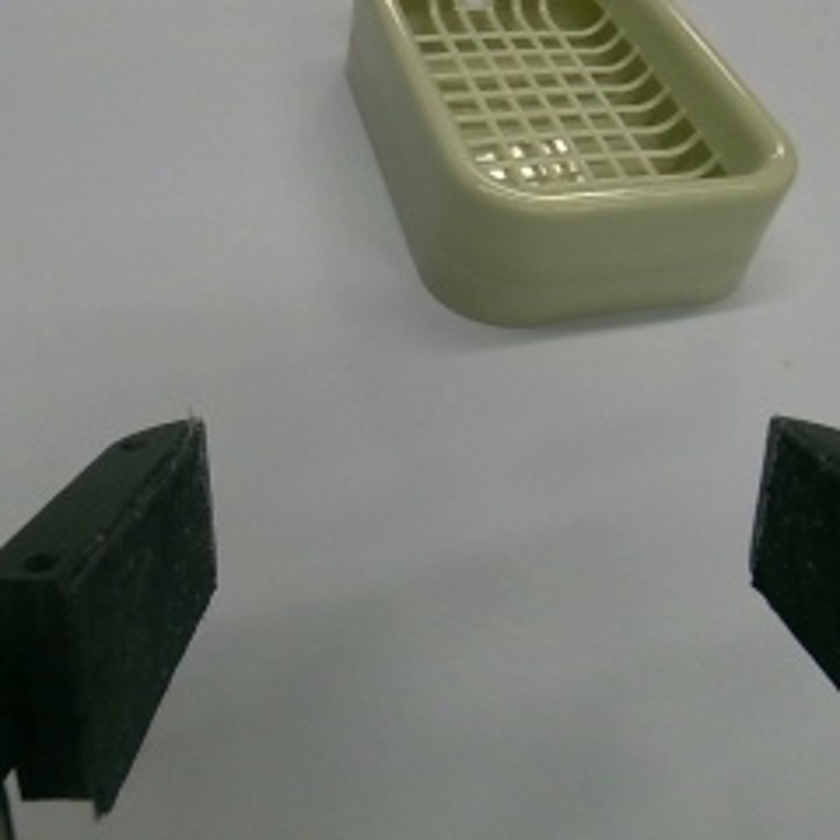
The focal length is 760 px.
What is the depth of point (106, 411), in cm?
15.4
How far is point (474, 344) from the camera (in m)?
0.174
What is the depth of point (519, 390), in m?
0.167
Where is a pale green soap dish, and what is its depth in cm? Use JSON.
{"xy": [610, 211], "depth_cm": 15.8}
